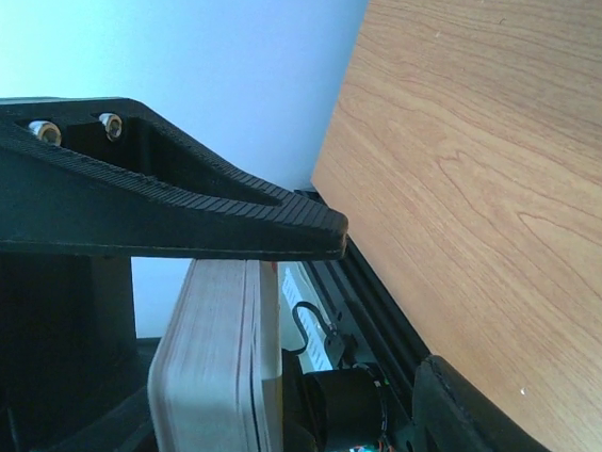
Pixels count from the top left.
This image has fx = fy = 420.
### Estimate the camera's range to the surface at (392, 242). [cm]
35 centimeters.

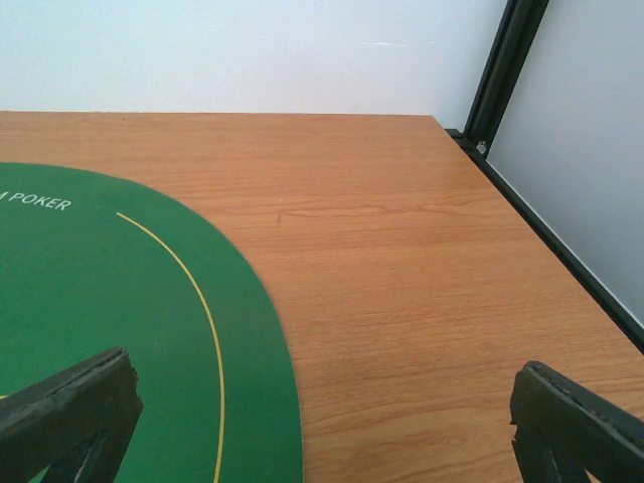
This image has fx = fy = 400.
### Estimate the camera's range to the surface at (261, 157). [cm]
38 centimeters.

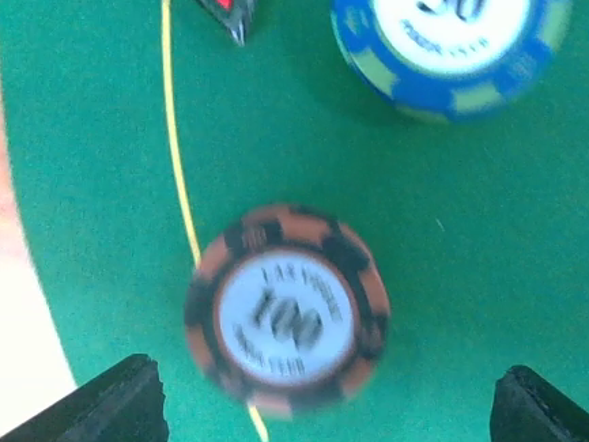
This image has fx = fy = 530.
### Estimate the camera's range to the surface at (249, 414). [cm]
12 centimeters.

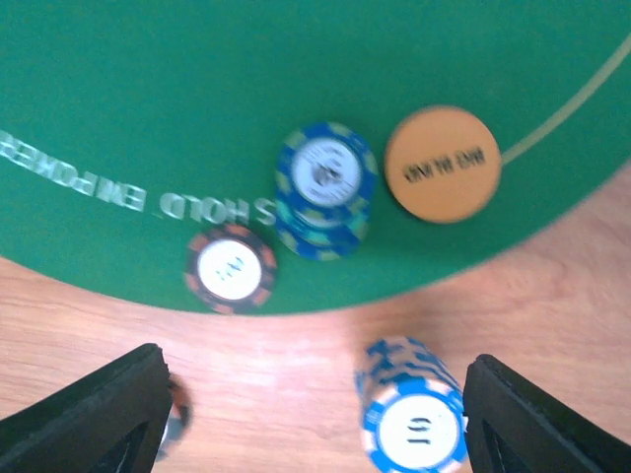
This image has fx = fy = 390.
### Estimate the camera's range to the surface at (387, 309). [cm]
18 centimeters.

